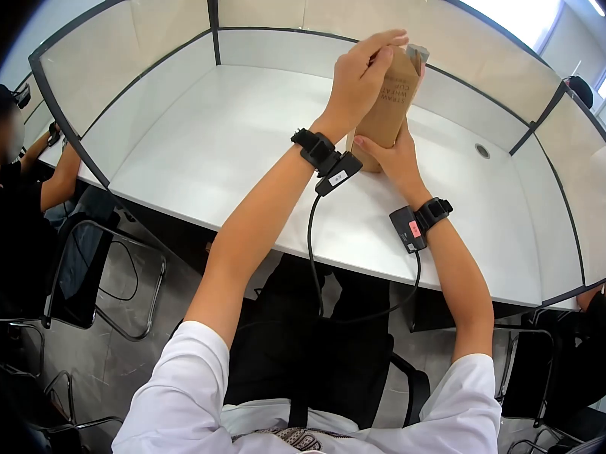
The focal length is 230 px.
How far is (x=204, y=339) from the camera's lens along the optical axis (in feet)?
0.672

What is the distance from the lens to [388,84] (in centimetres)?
23.5

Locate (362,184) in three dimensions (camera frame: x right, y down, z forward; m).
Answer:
(0.101, -0.072, 0.384)

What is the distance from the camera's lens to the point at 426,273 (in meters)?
0.324

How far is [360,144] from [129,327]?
1.167 metres

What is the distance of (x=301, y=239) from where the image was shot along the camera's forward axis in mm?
331

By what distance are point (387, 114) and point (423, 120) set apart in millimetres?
378

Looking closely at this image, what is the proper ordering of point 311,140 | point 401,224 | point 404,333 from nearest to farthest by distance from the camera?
1. point 311,140
2. point 401,224
3. point 404,333

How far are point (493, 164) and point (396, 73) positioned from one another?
1.623 feet

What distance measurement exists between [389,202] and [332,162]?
0.139 m

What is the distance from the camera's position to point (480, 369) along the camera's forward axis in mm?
185

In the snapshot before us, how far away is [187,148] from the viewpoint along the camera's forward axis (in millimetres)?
394

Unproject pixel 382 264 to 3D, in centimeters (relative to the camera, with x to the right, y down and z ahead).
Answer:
(11.7, 5.6, 32.7)

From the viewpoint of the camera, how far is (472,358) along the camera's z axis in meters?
0.204

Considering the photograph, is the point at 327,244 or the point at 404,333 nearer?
the point at 327,244

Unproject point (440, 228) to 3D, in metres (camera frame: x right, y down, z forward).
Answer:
(0.211, 0.003, 0.313)

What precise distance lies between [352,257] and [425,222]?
0.125 metres

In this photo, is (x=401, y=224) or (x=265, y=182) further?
(x=401, y=224)

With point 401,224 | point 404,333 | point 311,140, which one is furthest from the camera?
point 404,333

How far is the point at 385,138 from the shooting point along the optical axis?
1.047 ft

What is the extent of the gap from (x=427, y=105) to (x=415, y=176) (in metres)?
0.342

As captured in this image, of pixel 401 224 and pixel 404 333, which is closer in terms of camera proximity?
pixel 401 224

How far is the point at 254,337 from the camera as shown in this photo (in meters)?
0.424
